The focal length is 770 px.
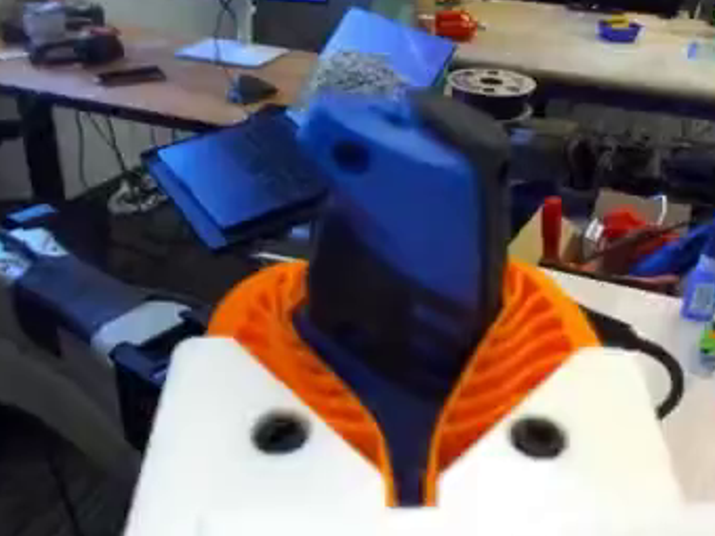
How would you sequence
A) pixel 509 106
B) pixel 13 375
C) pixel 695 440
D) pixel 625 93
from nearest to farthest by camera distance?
pixel 13 375 < pixel 695 440 < pixel 509 106 < pixel 625 93

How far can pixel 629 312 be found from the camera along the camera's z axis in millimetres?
805

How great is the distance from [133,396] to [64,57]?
178.7 cm

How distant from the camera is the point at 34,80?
1834 millimetres

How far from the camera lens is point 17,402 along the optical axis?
0.54 m

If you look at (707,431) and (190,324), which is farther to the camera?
(707,431)

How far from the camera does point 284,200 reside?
1.05 meters

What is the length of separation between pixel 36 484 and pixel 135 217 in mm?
1378

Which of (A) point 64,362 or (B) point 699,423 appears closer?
(A) point 64,362

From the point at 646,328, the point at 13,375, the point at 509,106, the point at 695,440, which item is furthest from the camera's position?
the point at 509,106

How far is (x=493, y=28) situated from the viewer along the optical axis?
2317 mm

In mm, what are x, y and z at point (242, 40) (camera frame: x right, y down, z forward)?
(-308, -614, 2052)

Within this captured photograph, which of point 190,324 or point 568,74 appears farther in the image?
point 568,74

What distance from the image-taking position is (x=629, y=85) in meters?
1.85

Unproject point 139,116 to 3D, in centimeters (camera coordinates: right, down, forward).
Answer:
(-47.3, -33.1, 167.7)

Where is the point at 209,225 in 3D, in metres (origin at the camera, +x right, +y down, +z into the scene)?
(-0.192, -0.055, 1.006)

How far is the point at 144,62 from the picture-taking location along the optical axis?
198.8 centimetres

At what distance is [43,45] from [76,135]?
0.91 meters

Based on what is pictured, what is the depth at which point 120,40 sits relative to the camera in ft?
7.08

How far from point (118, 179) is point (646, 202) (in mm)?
2393

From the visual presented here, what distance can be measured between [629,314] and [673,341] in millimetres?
56

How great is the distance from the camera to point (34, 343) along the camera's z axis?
1.629ft

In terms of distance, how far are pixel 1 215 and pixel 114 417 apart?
1.64 m
